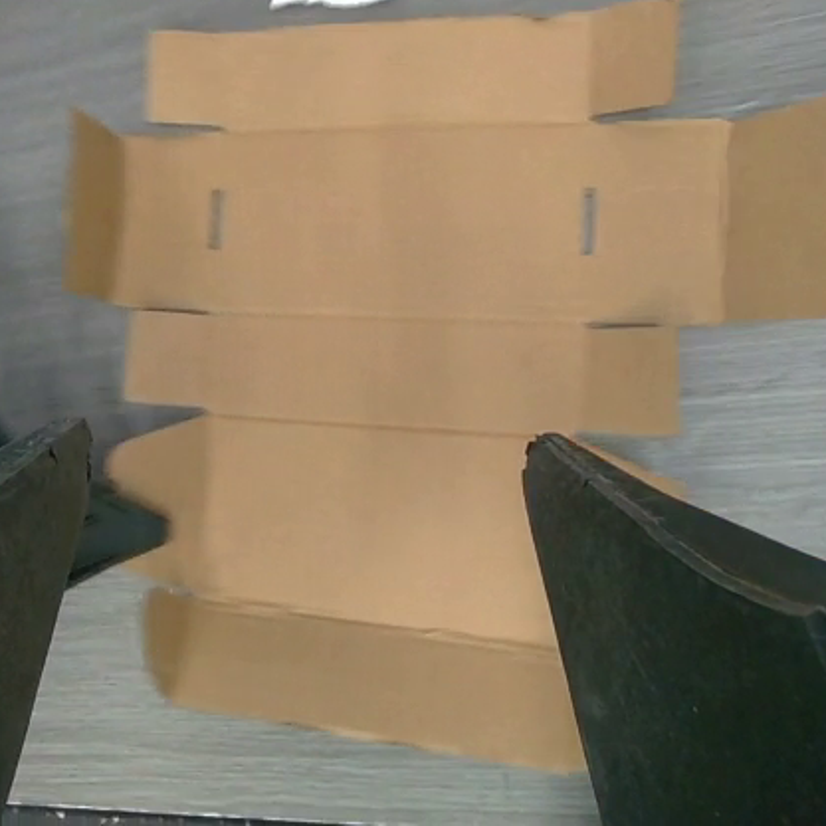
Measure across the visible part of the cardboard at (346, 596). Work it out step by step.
Actual size ≈ 13.2 cm
Edge pixels: (337, 730), (358, 428)
Size in pixels = √((358 − 337)² + (730 − 428)²) = 303 px
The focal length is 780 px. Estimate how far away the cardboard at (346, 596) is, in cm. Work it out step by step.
Depth = focal length × actual size ÷ size in pixels = 780 × 13.2 ÷ 303 = 34.0 cm
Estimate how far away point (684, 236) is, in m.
0.33
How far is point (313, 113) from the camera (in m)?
0.37
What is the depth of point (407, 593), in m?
0.35
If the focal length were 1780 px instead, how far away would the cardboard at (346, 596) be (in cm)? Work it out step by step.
Depth = focal length × actual size ÷ size in pixels = 1780 × 13.2 ÷ 303 = 77.5 cm
